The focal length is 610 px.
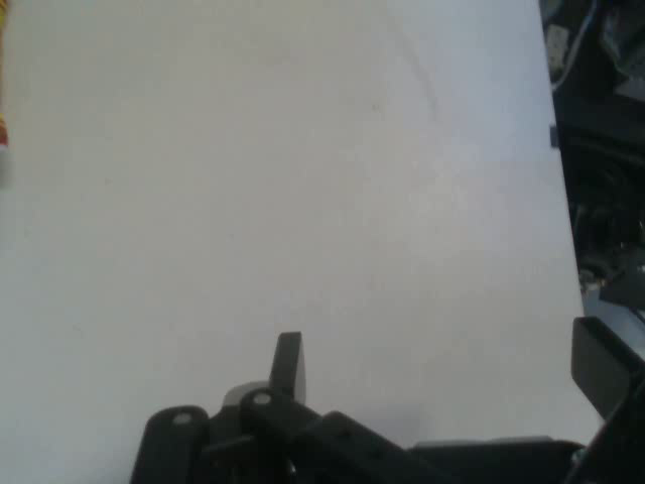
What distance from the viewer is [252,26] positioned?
1.091 feet

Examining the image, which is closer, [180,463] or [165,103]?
[180,463]

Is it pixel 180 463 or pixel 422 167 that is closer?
pixel 180 463

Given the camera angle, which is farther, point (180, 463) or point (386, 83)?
point (386, 83)

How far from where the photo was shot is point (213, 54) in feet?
1.075

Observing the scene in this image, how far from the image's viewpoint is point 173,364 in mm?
301

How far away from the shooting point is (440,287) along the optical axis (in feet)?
1.051

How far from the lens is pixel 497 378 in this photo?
12.42 inches

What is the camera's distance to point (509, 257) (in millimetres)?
326

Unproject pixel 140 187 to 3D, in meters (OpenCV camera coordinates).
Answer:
(-0.093, -0.028, 0.313)

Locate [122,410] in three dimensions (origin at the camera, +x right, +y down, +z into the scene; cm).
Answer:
(-9.6, 8.2, 29.5)

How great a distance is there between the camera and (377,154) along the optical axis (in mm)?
328

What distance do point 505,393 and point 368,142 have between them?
0.149 metres

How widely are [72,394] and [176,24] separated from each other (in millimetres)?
197

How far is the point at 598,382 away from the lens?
0.509 feet

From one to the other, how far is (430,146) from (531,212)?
0.213 ft

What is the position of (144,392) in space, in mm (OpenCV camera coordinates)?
(-87, 74, 297)

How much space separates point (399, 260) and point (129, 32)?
18.7 centimetres

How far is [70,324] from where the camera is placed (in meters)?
0.299

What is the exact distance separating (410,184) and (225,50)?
0.123m

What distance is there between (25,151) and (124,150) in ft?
0.157
